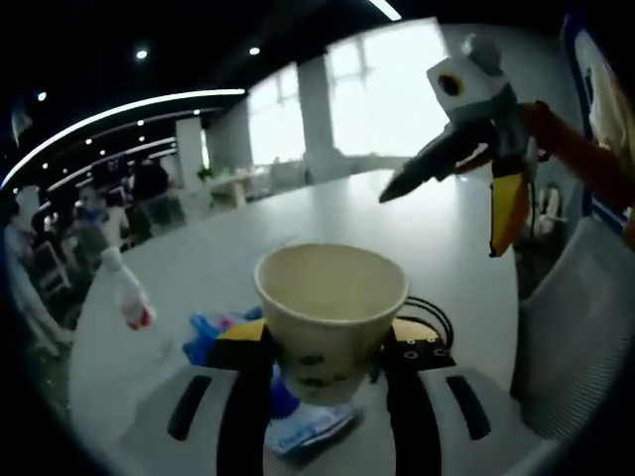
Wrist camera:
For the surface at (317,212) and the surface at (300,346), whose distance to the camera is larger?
The surface at (317,212)
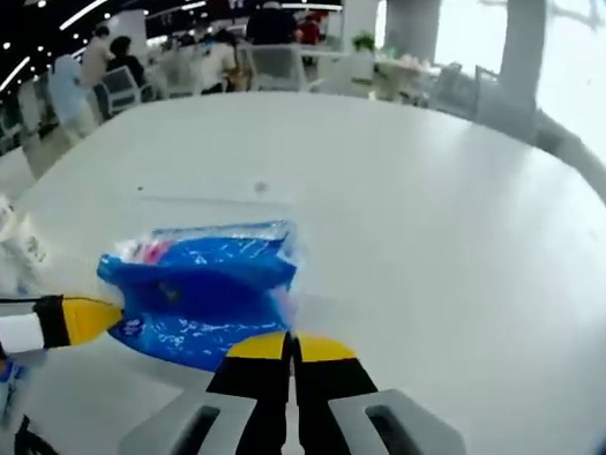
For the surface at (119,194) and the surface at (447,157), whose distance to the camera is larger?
The surface at (447,157)
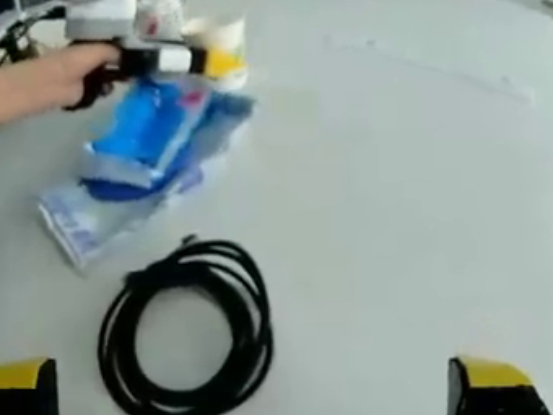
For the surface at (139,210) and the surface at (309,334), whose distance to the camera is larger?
The surface at (139,210)
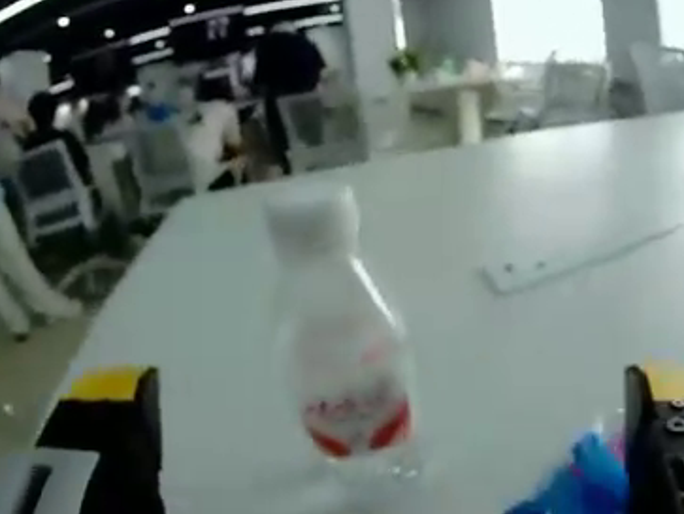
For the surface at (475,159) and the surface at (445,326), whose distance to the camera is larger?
The surface at (475,159)
